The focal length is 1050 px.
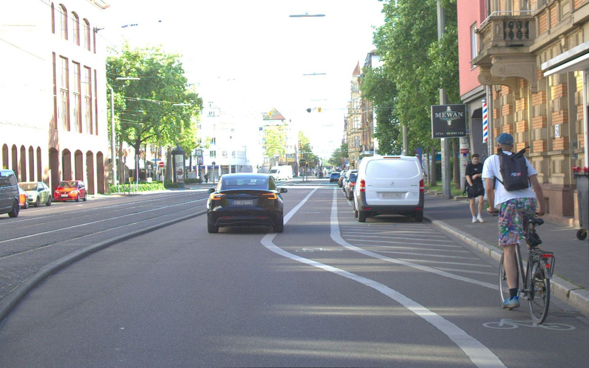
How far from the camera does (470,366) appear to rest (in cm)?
856

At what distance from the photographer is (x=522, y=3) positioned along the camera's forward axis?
30.2 metres

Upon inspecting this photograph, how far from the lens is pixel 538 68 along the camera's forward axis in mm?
27088

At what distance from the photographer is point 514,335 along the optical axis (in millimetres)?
10241

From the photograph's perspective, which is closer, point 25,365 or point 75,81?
point 25,365

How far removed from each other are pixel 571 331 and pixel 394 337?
6.42ft

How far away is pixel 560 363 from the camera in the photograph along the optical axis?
8555mm

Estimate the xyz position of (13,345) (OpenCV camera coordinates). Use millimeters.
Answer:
(-2511, 1474, 9438)

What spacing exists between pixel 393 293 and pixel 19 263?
685 cm

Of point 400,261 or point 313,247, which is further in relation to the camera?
point 313,247

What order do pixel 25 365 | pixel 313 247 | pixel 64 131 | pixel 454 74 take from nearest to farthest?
pixel 25 365 < pixel 313 247 < pixel 454 74 < pixel 64 131

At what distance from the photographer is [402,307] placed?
1225 cm

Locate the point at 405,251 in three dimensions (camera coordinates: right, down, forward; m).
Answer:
(2.18, 1.36, 20.36)

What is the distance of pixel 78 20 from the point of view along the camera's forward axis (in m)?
78.7

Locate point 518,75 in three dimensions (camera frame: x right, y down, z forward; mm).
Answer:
(5829, -2677, 27126)

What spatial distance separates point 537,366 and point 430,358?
34.3 inches

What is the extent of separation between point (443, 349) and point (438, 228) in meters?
19.3

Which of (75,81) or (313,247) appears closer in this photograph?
(313,247)

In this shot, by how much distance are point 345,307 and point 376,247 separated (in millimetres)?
8942

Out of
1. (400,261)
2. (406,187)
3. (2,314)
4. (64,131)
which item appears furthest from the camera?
(64,131)

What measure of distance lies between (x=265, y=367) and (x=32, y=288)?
580 centimetres

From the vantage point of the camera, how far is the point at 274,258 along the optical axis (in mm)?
18903

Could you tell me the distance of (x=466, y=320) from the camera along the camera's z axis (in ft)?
37.2
